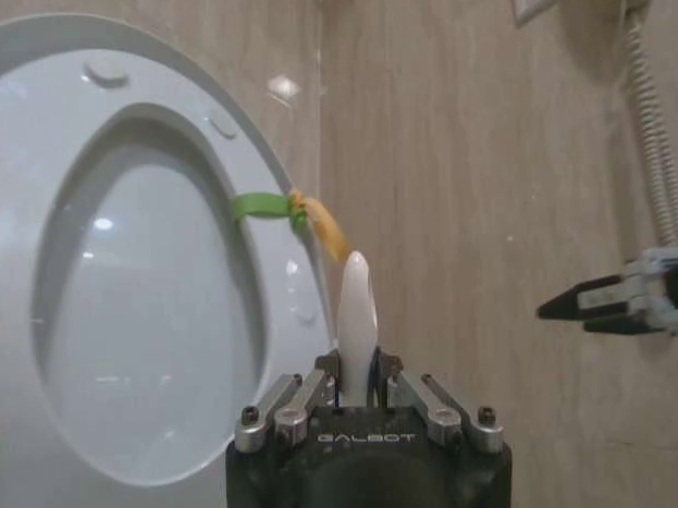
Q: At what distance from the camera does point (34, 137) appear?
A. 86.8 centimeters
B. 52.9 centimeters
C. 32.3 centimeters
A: C
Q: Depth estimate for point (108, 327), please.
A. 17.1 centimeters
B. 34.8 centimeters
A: B
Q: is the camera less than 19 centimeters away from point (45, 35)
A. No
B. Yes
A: A
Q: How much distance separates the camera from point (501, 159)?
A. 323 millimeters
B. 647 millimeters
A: B
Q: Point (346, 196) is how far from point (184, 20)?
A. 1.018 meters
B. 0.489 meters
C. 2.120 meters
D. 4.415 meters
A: B
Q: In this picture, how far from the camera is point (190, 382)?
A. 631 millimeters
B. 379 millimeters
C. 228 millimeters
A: B
